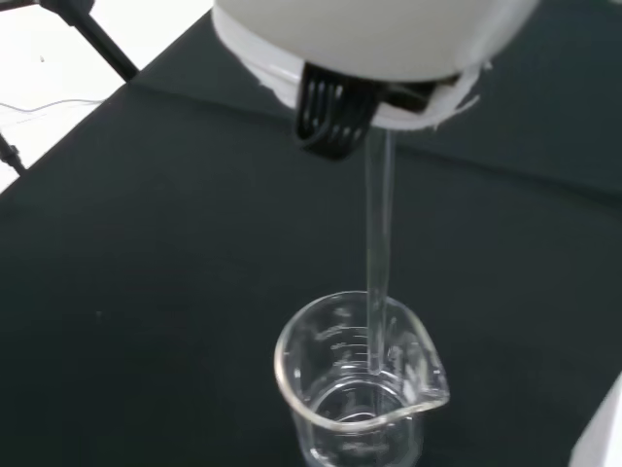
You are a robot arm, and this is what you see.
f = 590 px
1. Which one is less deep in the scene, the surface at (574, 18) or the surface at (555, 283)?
the surface at (555, 283)
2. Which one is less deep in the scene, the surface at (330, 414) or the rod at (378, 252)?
the surface at (330, 414)
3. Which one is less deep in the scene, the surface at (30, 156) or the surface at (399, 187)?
the surface at (399, 187)
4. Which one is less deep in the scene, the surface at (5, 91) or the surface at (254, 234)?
the surface at (254, 234)
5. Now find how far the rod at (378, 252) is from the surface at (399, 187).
2.7 inches
